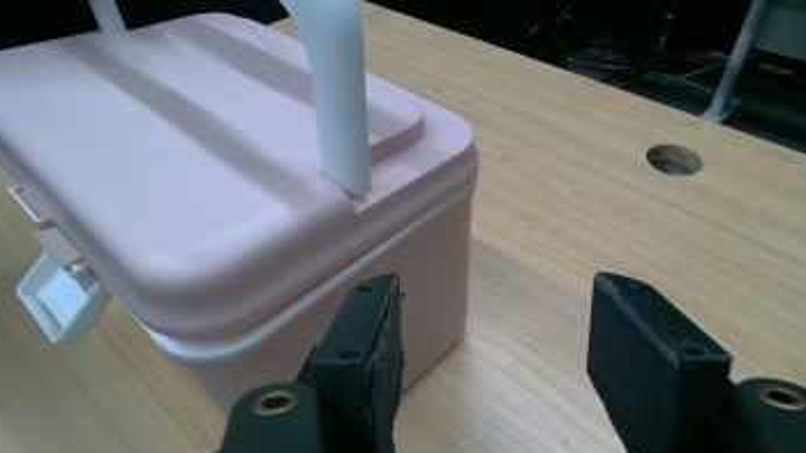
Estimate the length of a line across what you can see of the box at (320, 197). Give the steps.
Physical span ≈ 18.6 cm
Endpoints: (34, 231), (475, 180)
Apparent span = √((475 - 34)² + (231 - 180)²) = 444 px
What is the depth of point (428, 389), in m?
0.30
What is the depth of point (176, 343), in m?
0.17
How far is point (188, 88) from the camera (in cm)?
23.1
